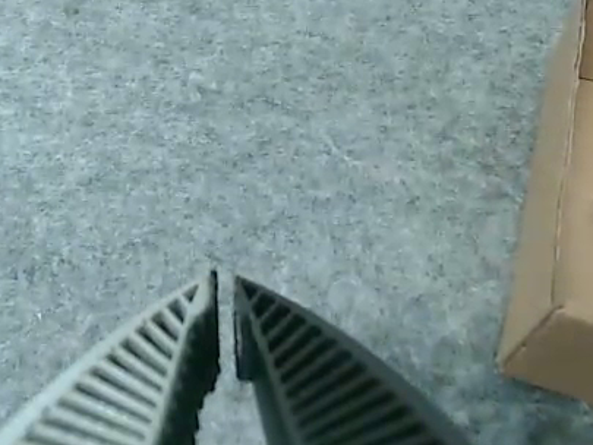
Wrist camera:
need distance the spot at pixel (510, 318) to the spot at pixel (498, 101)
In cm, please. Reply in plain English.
Roughly 9.1 cm.
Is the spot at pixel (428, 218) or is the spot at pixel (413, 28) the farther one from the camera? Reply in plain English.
The spot at pixel (413, 28) is further away.
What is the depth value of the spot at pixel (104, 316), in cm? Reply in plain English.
22.1 cm.
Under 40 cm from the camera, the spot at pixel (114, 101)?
yes
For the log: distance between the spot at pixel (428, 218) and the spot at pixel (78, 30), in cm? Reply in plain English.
Looks like 16.6 cm.
